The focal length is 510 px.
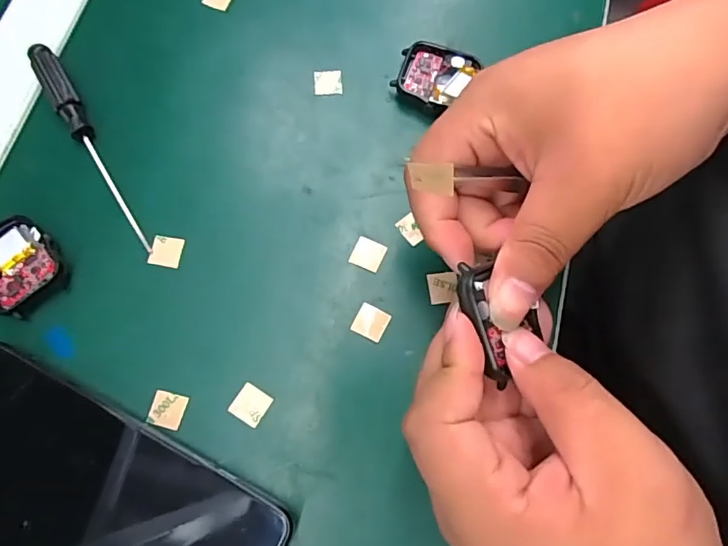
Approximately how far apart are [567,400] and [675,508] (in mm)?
42

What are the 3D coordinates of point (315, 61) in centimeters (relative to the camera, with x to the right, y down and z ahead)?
(-2.8, -12.1, 29.5)

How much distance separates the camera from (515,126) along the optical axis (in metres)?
0.190

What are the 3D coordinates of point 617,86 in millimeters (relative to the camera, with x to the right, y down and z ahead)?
(86, -64, 175)

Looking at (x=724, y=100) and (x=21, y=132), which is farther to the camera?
(x=21, y=132)

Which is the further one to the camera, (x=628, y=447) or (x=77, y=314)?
(x=77, y=314)

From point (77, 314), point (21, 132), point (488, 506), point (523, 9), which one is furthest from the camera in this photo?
point (523, 9)

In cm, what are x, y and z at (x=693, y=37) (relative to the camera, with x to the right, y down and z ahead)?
(10.9, -7.8, 17.0)

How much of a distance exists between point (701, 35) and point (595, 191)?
59mm

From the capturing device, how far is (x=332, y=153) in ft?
0.910

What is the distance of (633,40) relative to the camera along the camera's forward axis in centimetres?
17.9

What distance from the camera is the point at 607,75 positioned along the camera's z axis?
0.177 m

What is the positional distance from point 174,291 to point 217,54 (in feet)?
0.465

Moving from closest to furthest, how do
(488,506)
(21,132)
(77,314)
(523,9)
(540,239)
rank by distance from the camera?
(488,506) → (540,239) → (77,314) → (21,132) → (523,9)

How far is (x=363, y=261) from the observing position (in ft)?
0.851

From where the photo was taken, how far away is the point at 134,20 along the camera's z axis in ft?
0.984

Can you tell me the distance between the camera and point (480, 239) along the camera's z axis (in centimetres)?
21.8

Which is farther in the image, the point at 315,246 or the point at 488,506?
the point at 315,246

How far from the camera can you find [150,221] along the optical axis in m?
0.262

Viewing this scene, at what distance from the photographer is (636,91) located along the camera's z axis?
17.3 cm

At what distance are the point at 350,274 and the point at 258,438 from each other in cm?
8.8

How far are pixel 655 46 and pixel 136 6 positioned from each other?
277mm
